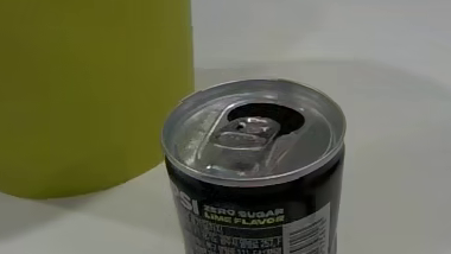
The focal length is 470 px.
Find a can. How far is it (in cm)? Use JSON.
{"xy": [255, 190], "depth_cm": 11.6}
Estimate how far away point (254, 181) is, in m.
0.116
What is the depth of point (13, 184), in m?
0.271
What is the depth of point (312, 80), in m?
0.368
